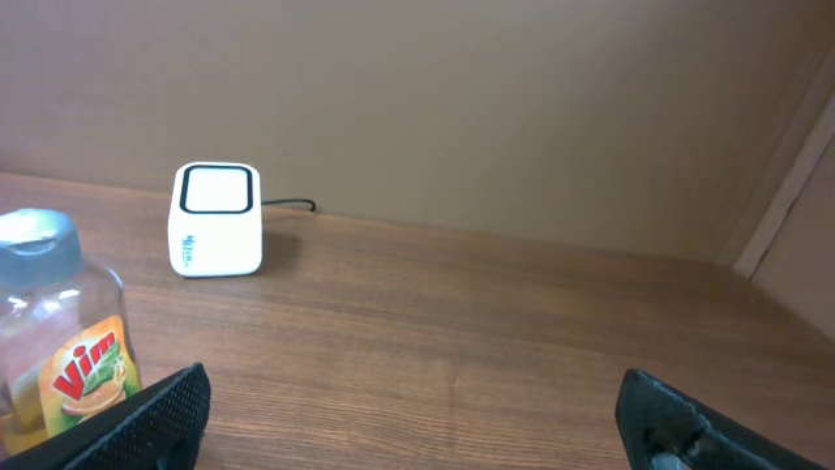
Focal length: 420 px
side shift to align with the bottle (mm; use signs: + is right) = -166
end effector tip to the scanner distance (mm) = 401
